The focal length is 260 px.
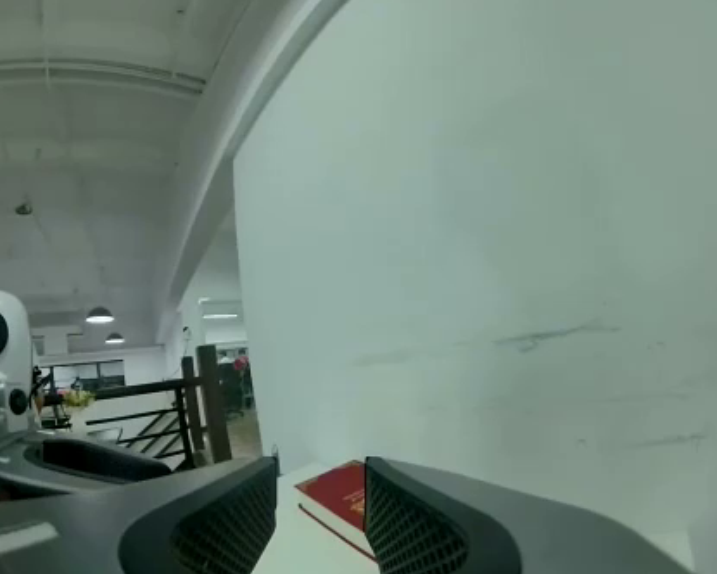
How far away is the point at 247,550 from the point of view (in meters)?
0.06

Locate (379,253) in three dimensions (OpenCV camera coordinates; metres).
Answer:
(0.042, -0.068, 0.532)

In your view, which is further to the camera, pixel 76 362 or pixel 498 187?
pixel 76 362

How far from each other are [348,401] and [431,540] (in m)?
0.56

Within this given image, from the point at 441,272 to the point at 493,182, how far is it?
162 mm

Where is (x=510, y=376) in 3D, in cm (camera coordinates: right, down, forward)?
(22.4, 12.0, 34.3)

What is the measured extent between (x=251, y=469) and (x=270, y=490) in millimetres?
17

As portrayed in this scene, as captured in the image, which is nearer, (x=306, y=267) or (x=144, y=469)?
(x=144, y=469)

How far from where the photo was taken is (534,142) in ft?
1.10

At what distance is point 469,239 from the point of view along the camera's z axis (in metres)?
0.41

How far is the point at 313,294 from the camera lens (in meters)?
0.69

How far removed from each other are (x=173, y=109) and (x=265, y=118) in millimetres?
1977

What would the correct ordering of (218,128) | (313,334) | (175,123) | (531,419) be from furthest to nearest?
(175,123) > (218,128) > (313,334) > (531,419)

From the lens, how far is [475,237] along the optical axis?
0.40 metres

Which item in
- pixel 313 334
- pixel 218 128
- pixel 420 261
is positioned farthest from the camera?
pixel 218 128

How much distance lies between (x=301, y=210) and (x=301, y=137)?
242 mm

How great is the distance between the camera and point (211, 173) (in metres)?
1.32

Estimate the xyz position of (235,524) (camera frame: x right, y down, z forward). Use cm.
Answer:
(-3.8, 7.6, 5.7)

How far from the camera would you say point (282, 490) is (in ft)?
1.56

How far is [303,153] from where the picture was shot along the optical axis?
0.75 meters

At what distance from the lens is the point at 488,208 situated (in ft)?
1.26

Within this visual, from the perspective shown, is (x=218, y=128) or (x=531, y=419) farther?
(x=218, y=128)

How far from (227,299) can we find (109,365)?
9.616 ft
